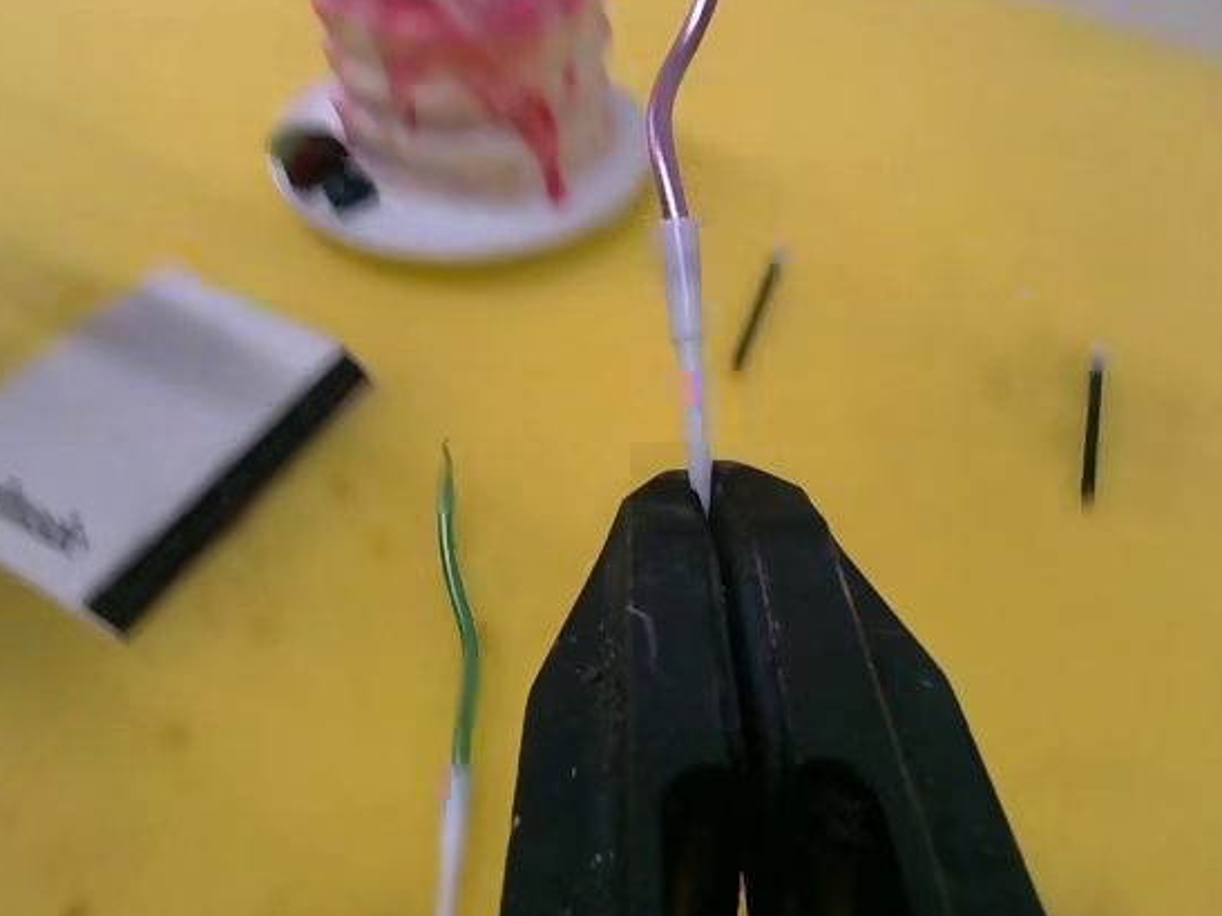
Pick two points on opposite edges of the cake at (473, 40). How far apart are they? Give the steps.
True size ≈ 7.8 cm
Edge pixels: (328, 51), (608, 31)
Apparent size = √((608 - 328)² + (51 - 31)²) = 281 px
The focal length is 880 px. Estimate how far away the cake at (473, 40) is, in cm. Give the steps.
Distance from the camera = focal length × true size / apparent size = 880 × 7.8 / 281 = 24.4 cm
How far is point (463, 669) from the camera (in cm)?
18.0
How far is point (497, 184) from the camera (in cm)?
25.2
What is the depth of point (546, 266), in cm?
26.4
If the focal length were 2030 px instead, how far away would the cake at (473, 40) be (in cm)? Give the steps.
Distance from the camera = focal length × true size / apparent size = 2030 × 7.8 / 281 = 56.3 cm
